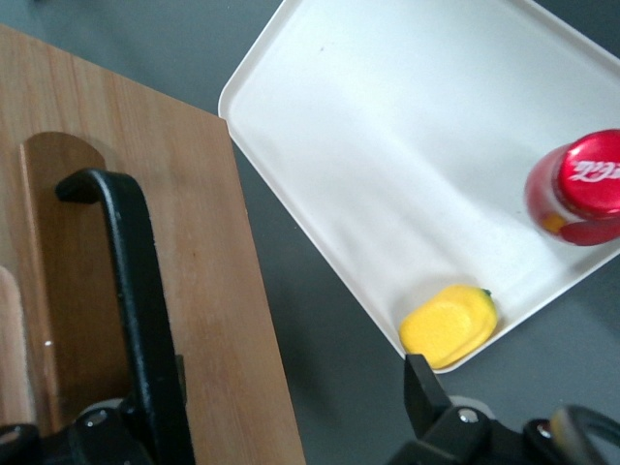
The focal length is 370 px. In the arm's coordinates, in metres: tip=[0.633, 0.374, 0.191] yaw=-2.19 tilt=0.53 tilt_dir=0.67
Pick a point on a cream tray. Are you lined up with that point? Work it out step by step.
Cream tray: at (388, 145)
Spot straight below the gripper: (418, 292)
Offset right in the image ≈ -0.024 m
Offset up in the image ≈ 0.134 m
Image right, in the arm's axes = (cos(yaw), sin(yaw)) = (cos(-2.19), sin(-2.19)) = (-0.580, -0.814)
Image up, in the arm's axes = (-sin(yaw), cos(yaw)) = (0.814, -0.580)
Move = offset right · image right + offset up · image up = -0.024 · (-0.580, -0.814) + 0.134 · (0.814, -0.580) = (0.123, -0.058) m
Target = tip + move = (0.633, 0.374) + (0.123, -0.058) = (0.756, 0.316) m
Length of the move = √(0.123² + (-0.058)²) = 0.136 m
Lined up (within 0.02 m)? 0.136 ≥ 0.02, so no
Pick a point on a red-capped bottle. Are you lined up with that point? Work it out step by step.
Red-capped bottle: at (586, 188)
Spot straight below the gripper: (418, 292)
Offset right in the image ≈ 0.113 m
Offset up in the image ≈ 0.072 m
Image right, in the arm's axes = (cos(yaw), sin(yaw)) = (cos(-2.19), sin(-2.19)) = (-0.580, -0.814)
Image up, in the arm's axes = (-sin(yaw), cos(yaw)) = (0.814, -0.580)
Move = offset right · image right + offset up · image up = 0.113 · (-0.580, -0.814) + 0.072 · (0.814, -0.580) = (-0.007, -0.134) m
Target = tip + move = (0.633, 0.374) + (-0.007, -0.134) = (0.626, 0.240) m
Length of the move = √((-0.007)² + (-0.134)²) = 0.134 m
Lined up (within 0.02 m)? 0.134 ≥ 0.02, so no
